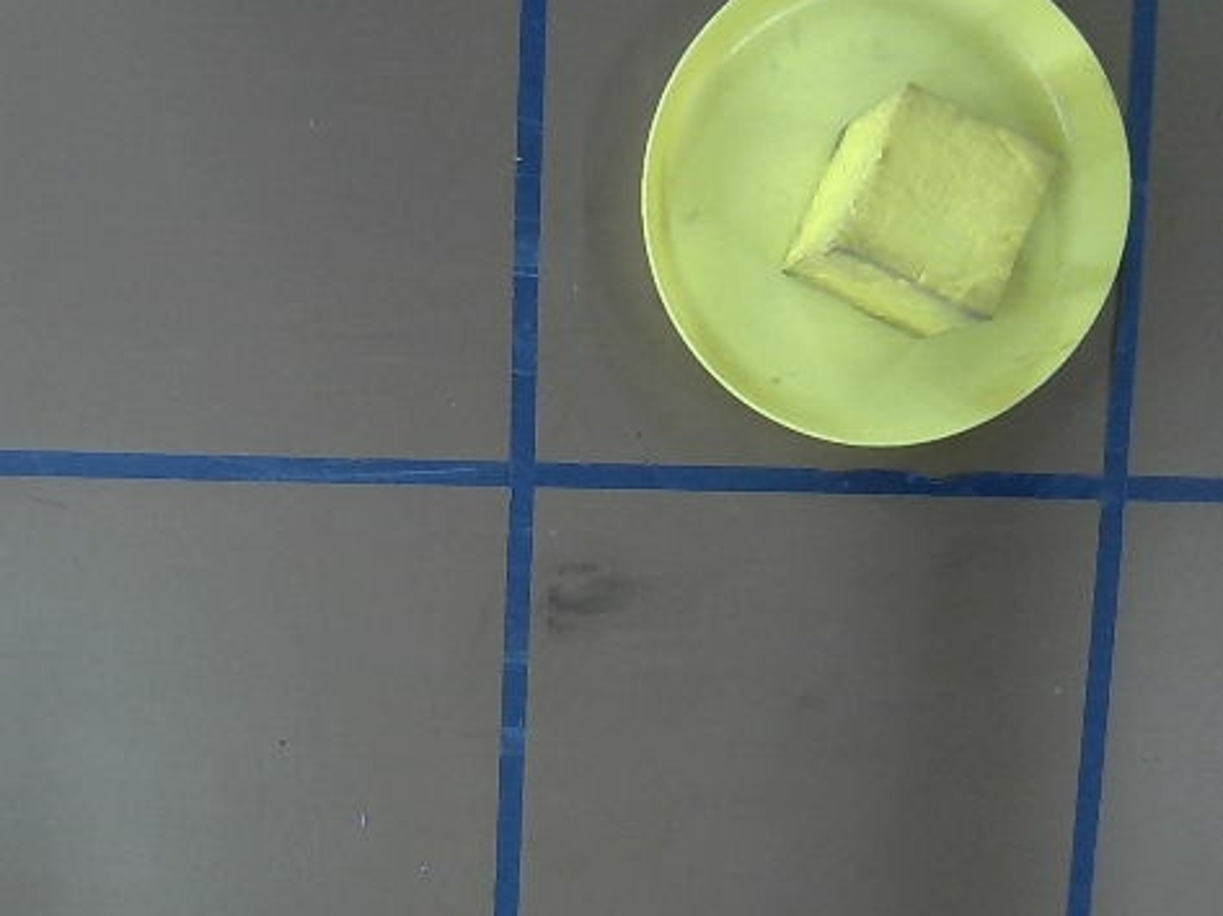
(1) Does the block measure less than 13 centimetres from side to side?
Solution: Yes.
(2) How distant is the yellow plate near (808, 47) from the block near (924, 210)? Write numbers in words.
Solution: Ten centimetres.
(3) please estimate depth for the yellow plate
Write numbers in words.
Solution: Forty-five centimetres.
